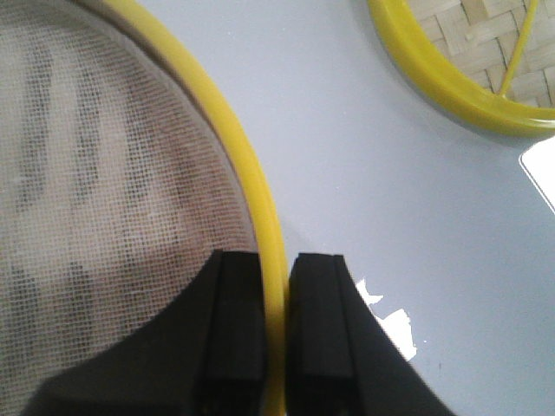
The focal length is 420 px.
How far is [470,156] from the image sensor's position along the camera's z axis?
28.2cm

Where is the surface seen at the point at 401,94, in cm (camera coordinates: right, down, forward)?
(8.1, -6.2, 28.0)

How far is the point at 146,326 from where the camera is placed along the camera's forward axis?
0.080 meters

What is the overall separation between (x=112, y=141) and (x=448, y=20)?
22.2 centimetres

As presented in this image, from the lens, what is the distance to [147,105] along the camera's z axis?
0.457ft

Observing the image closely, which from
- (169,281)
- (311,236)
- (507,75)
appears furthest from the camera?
(507,75)

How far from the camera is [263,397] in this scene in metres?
0.080

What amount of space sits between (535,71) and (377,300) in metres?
0.175

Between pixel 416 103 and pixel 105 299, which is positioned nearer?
pixel 105 299

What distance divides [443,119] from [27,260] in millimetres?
249

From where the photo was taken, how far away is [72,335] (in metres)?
0.137

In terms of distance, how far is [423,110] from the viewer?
0.281 m

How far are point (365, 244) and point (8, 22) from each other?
0.656 feet

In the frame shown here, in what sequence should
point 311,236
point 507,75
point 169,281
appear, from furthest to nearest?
point 507,75 → point 311,236 → point 169,281

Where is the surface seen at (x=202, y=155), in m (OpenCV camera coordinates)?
(-0.024, -0.010, 0.133)

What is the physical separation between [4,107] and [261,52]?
0.155m

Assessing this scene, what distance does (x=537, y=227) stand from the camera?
281 mm

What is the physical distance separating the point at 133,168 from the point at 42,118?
1.40 inches

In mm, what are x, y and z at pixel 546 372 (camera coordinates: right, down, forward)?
(164, 112, 261)

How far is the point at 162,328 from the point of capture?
8.0 centimetres

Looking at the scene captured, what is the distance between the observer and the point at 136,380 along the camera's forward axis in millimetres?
65

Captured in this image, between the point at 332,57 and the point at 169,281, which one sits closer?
the point at 169,281
